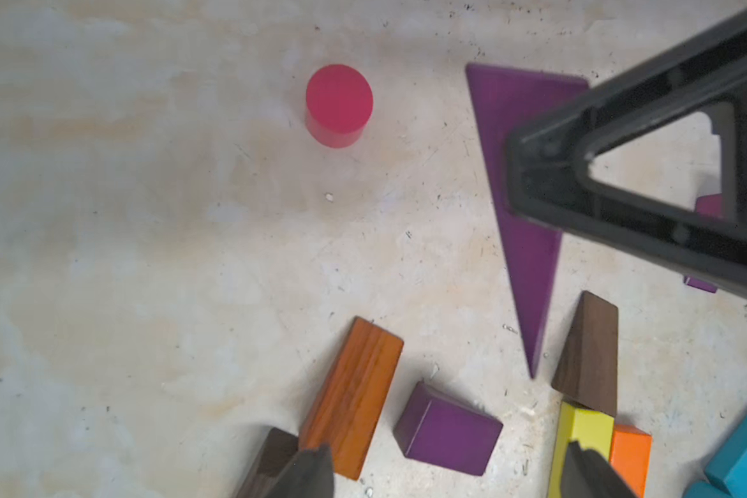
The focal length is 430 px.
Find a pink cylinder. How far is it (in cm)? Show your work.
Position in the image: (339, 106)
Edges: (305, 106), (373, 106)
Apparent size = 373 - 305 = 68 px
Actual size ≈ 3.0 cm
Depth = focal length · actual size / apparent size = 430 · 3.0 / 68 = 19.0 cm
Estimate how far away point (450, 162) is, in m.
0.240
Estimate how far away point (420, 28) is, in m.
0.239
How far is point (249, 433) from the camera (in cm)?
20.2
